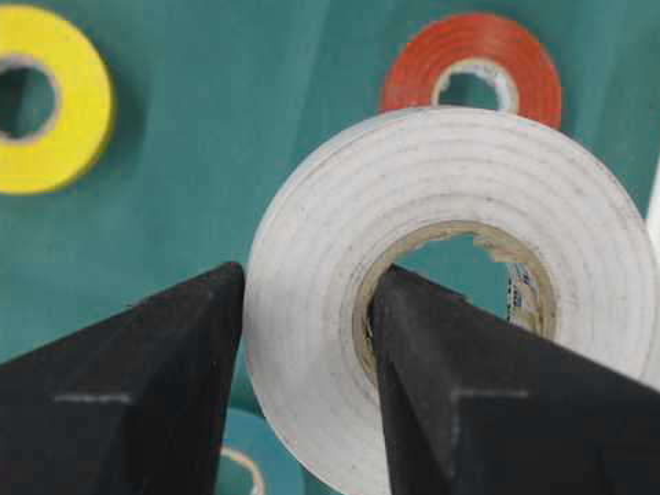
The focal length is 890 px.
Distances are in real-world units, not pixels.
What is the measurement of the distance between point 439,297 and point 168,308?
0.038 meters

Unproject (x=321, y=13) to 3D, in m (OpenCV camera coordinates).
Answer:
(-0.004, -0.098, 0.373)

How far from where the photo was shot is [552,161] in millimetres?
150

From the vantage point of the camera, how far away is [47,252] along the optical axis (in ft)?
1.208

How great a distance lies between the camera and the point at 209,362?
0.136 m

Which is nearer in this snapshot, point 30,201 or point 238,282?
point 238,282

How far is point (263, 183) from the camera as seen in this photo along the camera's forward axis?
1.230 ft

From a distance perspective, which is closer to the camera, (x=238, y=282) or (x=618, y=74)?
(x=238, y=282)

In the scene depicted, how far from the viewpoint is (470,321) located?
0.114 meters

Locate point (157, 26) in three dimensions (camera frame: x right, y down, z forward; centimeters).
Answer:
(-7.1, -9.1, 36.6)

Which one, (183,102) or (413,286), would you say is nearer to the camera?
(413,286)

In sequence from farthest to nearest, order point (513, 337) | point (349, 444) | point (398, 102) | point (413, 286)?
1. point (398, 102)
2. point (349, 444)
3. point (413, 286)
4. point (513, 337)

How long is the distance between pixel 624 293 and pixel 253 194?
0.782 ft

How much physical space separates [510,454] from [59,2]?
331 mm

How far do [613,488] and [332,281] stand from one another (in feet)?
0.260

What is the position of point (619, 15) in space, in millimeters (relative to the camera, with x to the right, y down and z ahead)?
(124, -100, 386)

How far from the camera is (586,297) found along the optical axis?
153 millimetres

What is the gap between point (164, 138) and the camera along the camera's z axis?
0.370 meters

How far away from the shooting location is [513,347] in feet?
0.339

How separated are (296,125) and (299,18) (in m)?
0.044

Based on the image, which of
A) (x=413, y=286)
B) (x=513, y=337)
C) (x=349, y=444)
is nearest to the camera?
(x=513, y=337)

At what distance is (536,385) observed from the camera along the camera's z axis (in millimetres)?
91

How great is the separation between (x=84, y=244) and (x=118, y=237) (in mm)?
14
